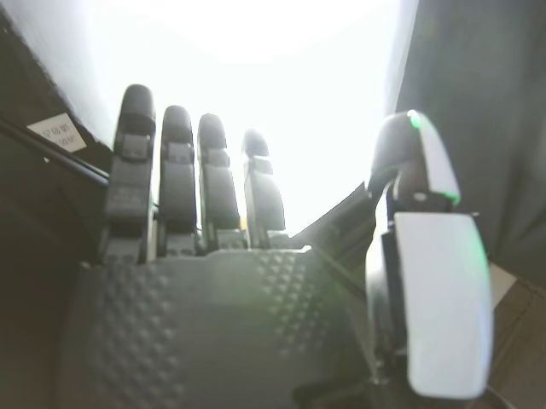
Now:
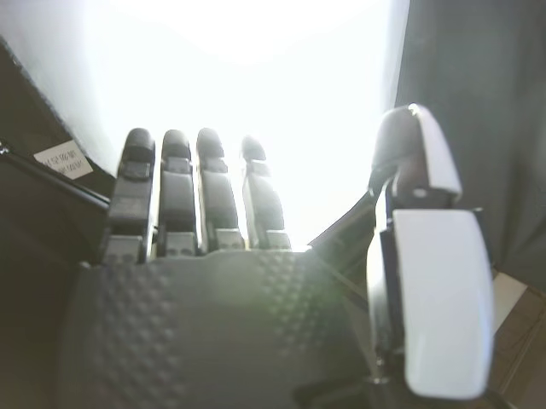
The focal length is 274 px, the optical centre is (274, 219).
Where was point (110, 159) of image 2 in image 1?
[106, 128]
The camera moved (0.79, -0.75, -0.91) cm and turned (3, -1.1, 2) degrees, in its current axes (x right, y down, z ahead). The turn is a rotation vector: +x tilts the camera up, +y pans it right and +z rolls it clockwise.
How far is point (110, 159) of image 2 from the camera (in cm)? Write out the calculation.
Match in image 1: (106, 128)
Lens distortion: small
Corrected for the turn = (106, 128) rotated by (-3, 1.1, -2) degrees = (113, 150)
Shift in y = 150 - 159 = -9 px, too small to triangulate
Depth by eye: about 30.3 cm
